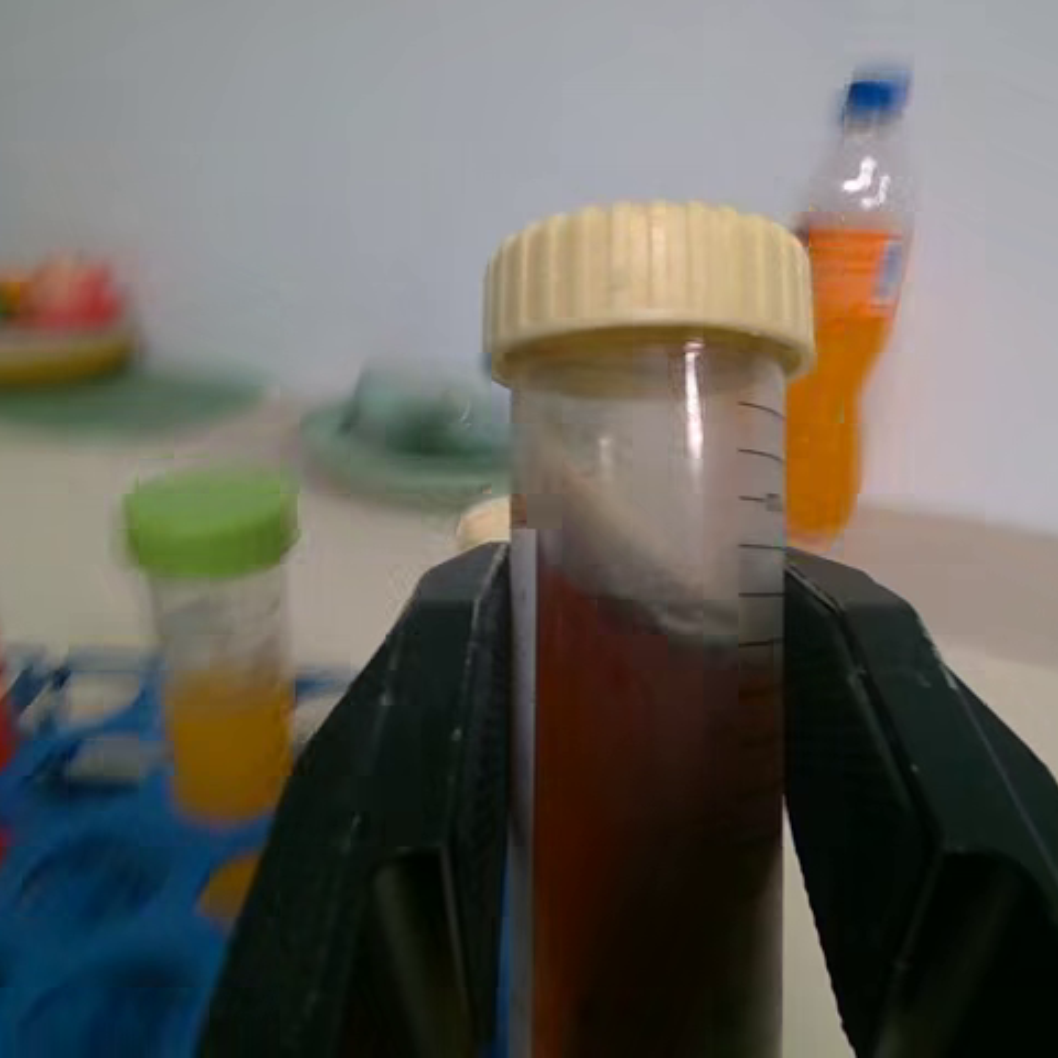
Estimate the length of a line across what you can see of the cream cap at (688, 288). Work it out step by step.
True size: about 3.1 cm
Opposite edges: (486, 295), (810, 285)
Apparent size = sqrt((810 - 486)^2 + (295 - 285)^2) = 324 px
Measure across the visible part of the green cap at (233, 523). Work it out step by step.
True size: about 3.2 cm
Opposite edges: (126, 523), (296, 523)
Apparent size = 296 - 126 = 170 px
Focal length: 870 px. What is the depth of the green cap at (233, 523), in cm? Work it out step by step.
Distance from the camera = focal length * true size / apparent size = 870 * 3.2 / 170 = 16.4 cm
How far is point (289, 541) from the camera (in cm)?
17.7
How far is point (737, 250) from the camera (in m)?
0.074
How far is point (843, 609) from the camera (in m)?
0.075
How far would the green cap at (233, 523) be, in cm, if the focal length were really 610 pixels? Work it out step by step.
Distance from the camera = focal length * true size / apparent size = 610 * 3.2 / 170 = 11.5 cm
